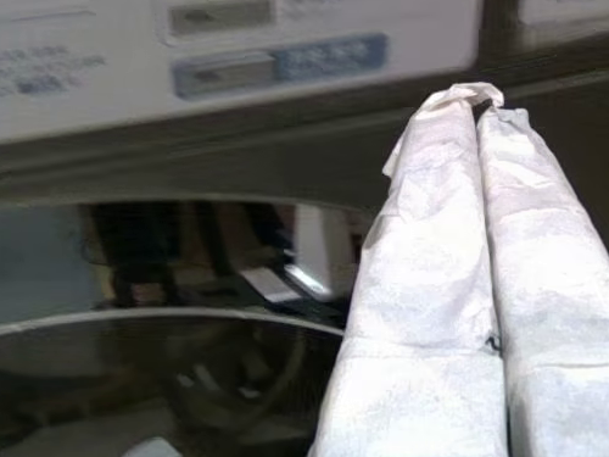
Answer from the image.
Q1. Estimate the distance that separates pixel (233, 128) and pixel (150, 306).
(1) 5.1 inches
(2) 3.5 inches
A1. (2) 3.5 inches

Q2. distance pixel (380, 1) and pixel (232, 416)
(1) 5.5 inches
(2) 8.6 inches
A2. (2) 8.6 inches

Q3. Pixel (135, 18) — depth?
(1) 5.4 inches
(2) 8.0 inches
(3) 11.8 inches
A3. (2) 8.0 inches

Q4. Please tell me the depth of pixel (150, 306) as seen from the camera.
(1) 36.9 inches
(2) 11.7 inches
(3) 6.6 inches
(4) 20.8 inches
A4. (2) 11.7 inches

